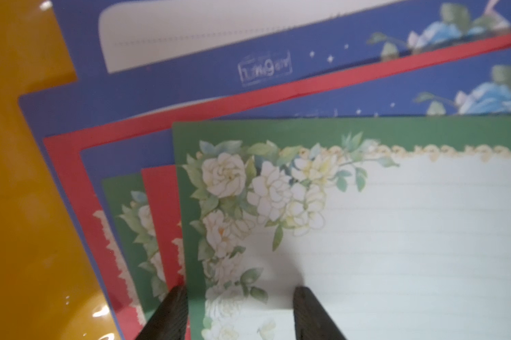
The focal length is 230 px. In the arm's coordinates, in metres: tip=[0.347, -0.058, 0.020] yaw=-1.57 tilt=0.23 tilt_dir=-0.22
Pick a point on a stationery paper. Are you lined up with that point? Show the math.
Stationery paper: at (406, 214)
Spot straight below the gripper: (238, 295)
Gap right in the picture ≈ 0.061 m
Gap up in the picture ≈ 0.036 m
Picture right, in the arm's axes = (cos(yaw), sin(yaw)) = (cos(-1.57), sin(-1.57)) = (0.001, -1.000)
Picture up, in the arm's axes = (-sin(yaw), cos(yaw)) = (1.000, 0.001)
Move = gap right · picture right + gap up · picture up = 0.061 · (0.001, -1.000) + 0.036 · (1.000, 0.001) = (0.036, -0.061) m
New position = tip + move = (0.347, -0.058) + (0.036, -0.061) = (0.383, -0.119) m
Length of the move = √(0.036² + (-0.061)²) = 0.071 m
Lined up (within 0.02 m)? 0.071 ≥ 0.02, so no
